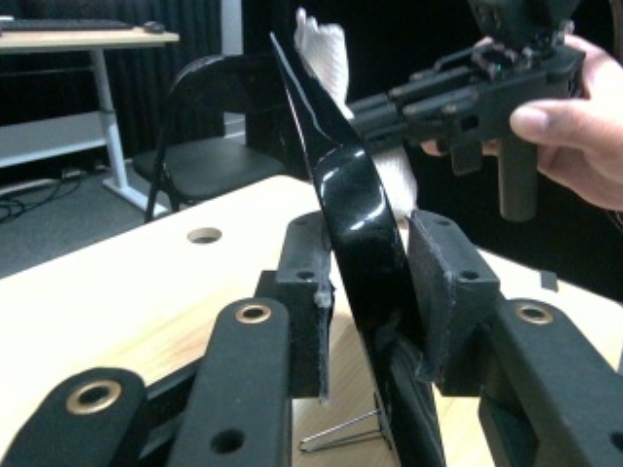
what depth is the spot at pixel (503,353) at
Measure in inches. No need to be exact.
3 inches.

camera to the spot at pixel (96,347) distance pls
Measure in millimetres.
418 millimetres.

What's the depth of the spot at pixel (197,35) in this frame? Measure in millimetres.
2307 millimetres.

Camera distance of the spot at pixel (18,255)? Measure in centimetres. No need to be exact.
155 centimetres.

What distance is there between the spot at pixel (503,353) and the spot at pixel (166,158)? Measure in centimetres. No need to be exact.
132 centimetres.

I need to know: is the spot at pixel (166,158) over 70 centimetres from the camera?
Yes.

